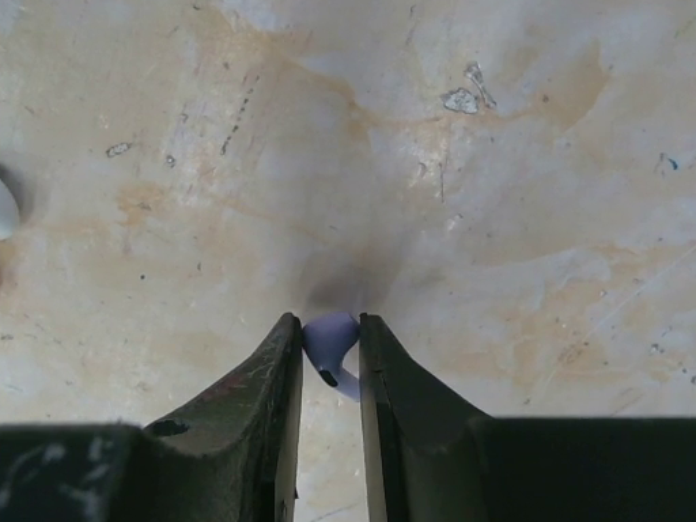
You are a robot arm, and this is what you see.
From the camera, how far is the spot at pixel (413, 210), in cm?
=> 14.2 centimetres
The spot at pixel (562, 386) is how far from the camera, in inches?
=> 6.8 inches
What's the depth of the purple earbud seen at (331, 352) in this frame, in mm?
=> 139 millimetres
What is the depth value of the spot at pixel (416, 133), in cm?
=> 13.2 centimetres
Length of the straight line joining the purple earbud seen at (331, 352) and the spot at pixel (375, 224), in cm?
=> 3.6 centimetres
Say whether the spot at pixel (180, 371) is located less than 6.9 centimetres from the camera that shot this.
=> no
